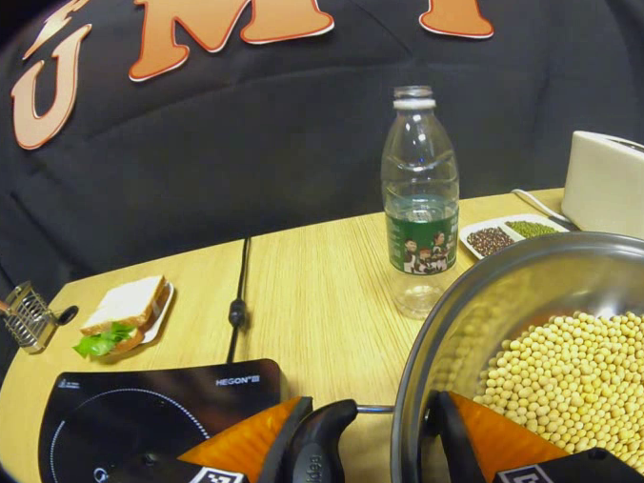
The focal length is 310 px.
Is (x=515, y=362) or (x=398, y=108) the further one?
(x=398, y=108)

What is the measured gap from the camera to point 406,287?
0.883 feet

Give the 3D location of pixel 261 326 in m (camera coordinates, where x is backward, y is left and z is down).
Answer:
(-0.319, 0.069, 0.104)

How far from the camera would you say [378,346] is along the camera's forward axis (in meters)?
0.26

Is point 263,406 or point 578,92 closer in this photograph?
point 263,406

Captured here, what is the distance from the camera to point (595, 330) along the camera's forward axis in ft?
0.48

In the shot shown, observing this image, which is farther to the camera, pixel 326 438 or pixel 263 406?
pixel 263 406

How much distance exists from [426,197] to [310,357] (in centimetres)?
18.9

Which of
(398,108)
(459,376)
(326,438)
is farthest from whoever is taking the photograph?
(398,108)

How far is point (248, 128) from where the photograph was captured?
0.47 m

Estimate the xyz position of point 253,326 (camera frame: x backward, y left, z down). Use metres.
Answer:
(-0.322, 0.078, 0.105)

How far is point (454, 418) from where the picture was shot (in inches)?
3.79

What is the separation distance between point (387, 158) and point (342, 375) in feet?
0.68

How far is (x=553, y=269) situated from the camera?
165 mm

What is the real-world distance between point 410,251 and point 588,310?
16.2cm

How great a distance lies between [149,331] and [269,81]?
1.477 feet

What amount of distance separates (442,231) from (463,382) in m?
0.14

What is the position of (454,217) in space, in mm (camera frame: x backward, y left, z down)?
(-232, -108, -24)

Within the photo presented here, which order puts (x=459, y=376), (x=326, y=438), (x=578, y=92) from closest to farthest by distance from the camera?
(x=326, y=438)
(x=459, y=376)
(x=578, y=92)

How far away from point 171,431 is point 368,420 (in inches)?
5.79

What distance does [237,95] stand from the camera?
444 mm

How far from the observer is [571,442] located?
93mm

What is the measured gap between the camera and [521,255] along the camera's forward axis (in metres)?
0.16
